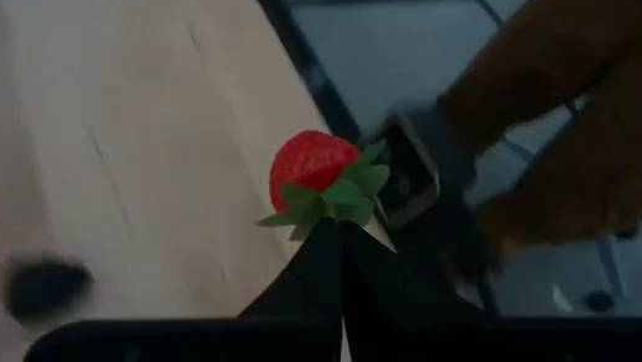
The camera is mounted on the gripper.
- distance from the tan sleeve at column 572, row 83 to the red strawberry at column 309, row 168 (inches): 27.3
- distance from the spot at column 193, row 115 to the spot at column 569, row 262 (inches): 49.1
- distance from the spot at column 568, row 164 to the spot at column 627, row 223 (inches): 4.9
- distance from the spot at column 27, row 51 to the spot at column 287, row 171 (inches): 6.8
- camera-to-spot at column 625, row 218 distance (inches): 24.7
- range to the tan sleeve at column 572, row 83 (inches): 25.9
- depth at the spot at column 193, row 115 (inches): 8.3
